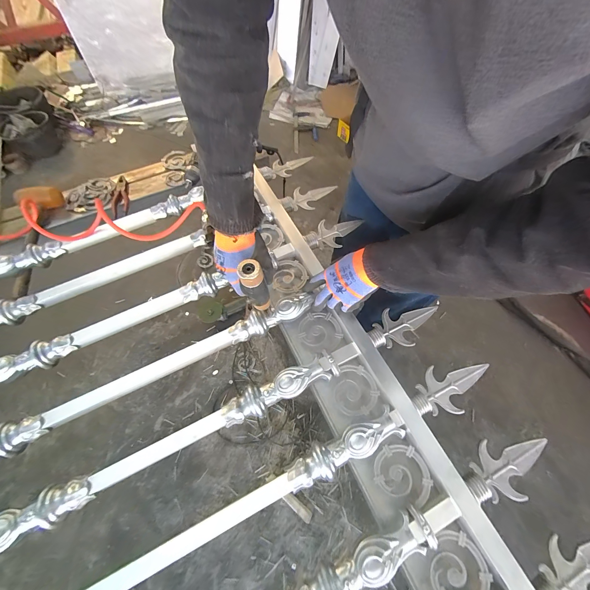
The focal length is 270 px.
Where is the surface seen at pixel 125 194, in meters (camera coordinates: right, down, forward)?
(-0.527, -0.312, 0.843)

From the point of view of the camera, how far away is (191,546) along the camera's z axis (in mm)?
391

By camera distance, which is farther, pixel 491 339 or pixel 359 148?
pixel 491 339

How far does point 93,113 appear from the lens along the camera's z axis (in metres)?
2.003

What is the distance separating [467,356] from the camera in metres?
1.170

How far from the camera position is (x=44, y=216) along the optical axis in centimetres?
79.3

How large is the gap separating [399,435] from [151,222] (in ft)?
2.402

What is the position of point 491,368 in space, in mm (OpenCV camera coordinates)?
(850, 319, 1171)

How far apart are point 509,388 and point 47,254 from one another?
1.613m

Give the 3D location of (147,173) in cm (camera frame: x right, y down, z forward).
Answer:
(-47.9, -39.4, 88.2)

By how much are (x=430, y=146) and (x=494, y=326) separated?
1257 mm

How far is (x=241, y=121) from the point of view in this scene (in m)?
0.344

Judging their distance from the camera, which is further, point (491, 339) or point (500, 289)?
point (491, 339)

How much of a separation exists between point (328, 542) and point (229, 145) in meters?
1.172

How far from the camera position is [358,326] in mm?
533

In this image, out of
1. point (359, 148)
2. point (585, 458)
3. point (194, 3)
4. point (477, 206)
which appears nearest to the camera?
point (194, 3)

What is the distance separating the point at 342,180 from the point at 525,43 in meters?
1.748

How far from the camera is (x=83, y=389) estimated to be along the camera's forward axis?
45.92 inches

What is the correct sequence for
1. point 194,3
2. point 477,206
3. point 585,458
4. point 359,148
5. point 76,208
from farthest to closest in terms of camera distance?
point 585,458 → point 76,208 → point 359,148 → point 477,206 → point 194,3

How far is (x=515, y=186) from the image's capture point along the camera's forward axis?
362 mm

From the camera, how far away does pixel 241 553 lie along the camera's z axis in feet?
2.902

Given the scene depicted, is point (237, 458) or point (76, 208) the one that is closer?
point (76, 208)

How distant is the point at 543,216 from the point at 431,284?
14.7 cm
